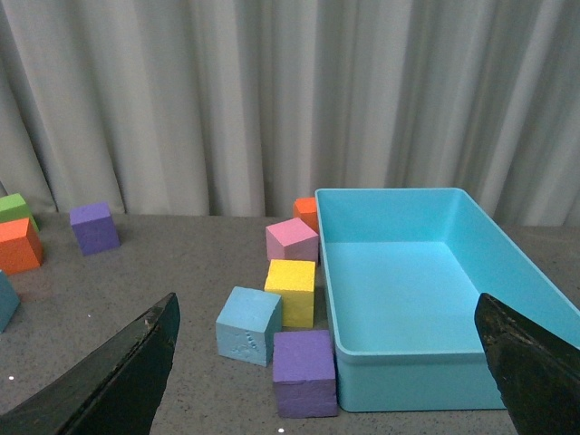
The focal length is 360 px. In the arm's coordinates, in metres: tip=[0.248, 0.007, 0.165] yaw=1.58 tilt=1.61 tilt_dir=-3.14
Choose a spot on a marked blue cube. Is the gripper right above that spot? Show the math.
Marked blue cube: pixel (249, 323)
Going straight down, the gripper lands: below the picture
Error right in the picture ~ -0.059 m
Error up in the picture ~ 0.218 m
Picture right, in the arm's axes = (cos(yaw), sin(yaw)) = (cos(1.58), sin(1.58)) = (-0.009, 1.000)
Picture up, in the arm's axes = (-sin(yaw), cos(yaw)) = (-1.000, -0.009)
Move = error right * picture right + error up * picture up = -0.059 * (-0.009, 1.000) + 0.218 * (-1.000, -0.009) = (-0.217, -0.061) m
Target = tip + move = (0.248, 0.007) + (-0.217, -0.061) = (0.031, -0.054) m
Distance to move = sqrt((-0.217)**2 + (-0.061)**2) = 0.225 m
Lined up (within 0.02 m)? 0.225 >= 0.02, so no
